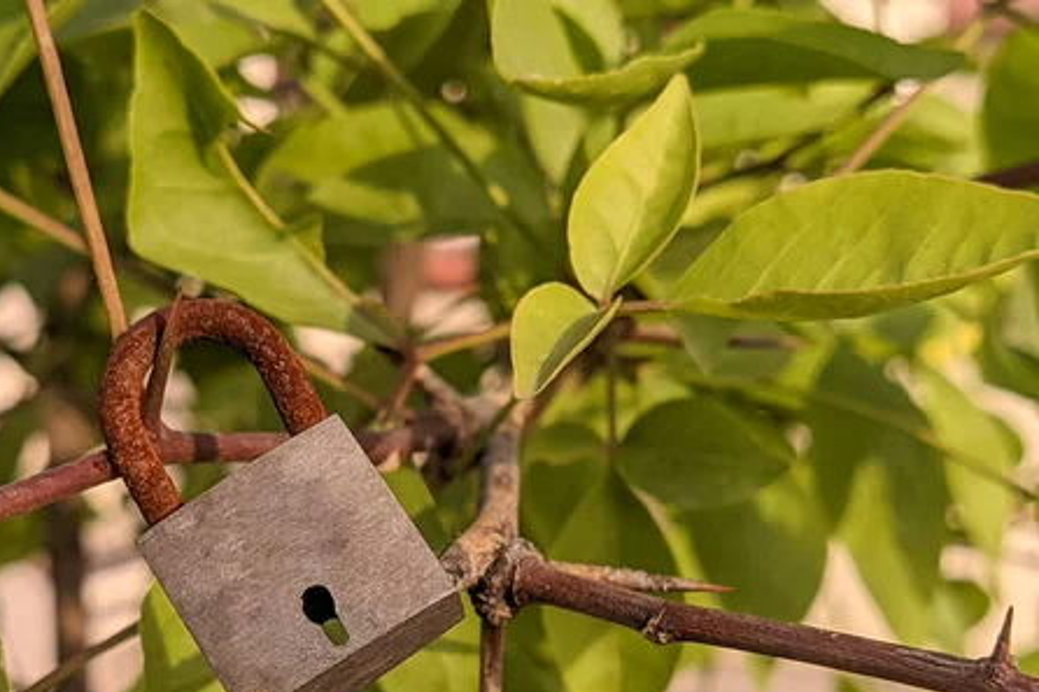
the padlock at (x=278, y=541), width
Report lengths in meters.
0.029 meters.
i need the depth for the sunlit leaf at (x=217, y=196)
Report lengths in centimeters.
30.1 centimeters.
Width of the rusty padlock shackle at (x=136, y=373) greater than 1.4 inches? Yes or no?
No.
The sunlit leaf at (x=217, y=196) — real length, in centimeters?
5.8 centimeters.
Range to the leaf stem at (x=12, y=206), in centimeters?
31.7 centimeters.
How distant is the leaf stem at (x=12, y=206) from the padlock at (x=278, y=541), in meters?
0.103 meters.
